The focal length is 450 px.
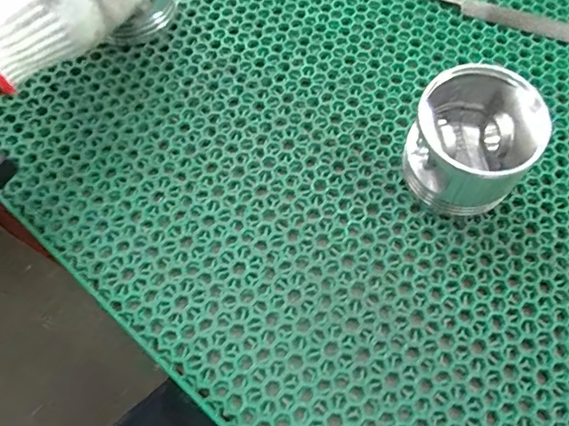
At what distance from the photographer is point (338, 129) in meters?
0.35

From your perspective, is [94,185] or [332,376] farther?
[94,185]

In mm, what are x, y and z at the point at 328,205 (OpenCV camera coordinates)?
(33, -5, 325)

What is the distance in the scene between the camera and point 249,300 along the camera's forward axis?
0.992 feet

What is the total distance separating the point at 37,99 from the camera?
1.270 feet

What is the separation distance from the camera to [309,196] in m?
0.33

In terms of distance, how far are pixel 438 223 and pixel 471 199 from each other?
29 mm

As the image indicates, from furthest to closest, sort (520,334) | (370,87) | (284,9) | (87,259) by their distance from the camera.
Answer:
1. (284,9)
2. (370,87)
3. (87,259)
4. (520,334)

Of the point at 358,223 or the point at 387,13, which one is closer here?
the point at 358,223

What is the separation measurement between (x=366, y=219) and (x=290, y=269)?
65mm

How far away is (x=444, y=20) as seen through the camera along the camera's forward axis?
38.7 cm

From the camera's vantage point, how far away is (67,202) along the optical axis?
1.131 feet

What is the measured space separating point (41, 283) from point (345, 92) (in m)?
0.91

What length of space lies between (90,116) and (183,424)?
28.7 centimetres

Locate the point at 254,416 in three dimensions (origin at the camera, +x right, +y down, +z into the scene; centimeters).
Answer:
(-1.7, 12.4, 27.1)

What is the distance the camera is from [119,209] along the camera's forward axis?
33.9 cm

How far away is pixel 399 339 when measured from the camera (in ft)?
0.92

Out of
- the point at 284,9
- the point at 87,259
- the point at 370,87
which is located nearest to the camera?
the point at 87,259

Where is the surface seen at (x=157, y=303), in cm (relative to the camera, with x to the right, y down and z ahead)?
(-8.3, 6.1, 30.7)

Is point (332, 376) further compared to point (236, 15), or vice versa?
point (236, 15)

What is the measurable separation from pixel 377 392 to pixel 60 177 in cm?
27.4

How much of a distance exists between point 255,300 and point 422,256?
119 mm

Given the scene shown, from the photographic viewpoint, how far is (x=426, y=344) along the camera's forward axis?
277mm
